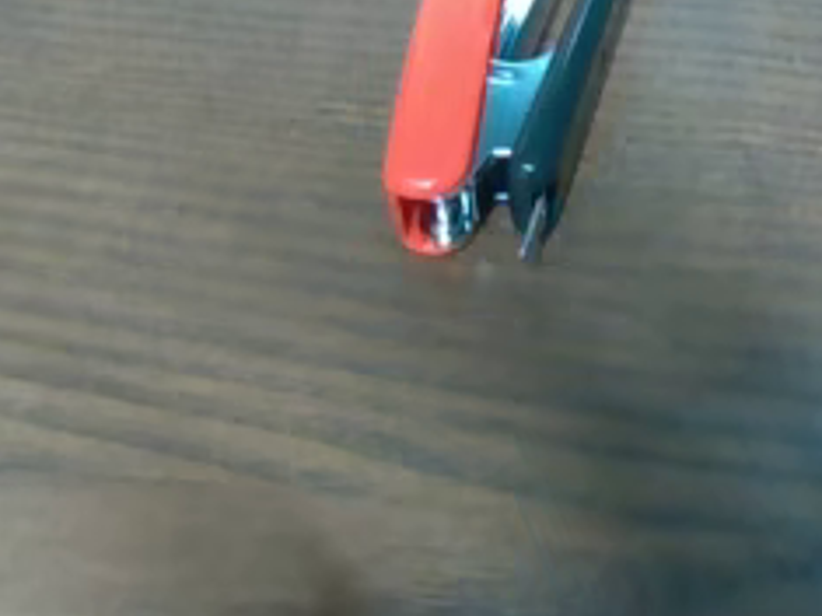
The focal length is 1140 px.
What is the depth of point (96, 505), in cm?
19.0
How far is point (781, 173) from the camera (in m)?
0.215
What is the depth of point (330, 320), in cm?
20.5
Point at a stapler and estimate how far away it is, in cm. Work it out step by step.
Pixel: (494, 89)
Edges: (421, 9), (604, 67)
Apparent size = √((604 - 421)² + (67 - 9)²) = 192 px
Actual size ≈ 3.7 cm
Distance = focal length × actual size / apparent size = 1140 × 3.7 / 192 = 22.0 cm
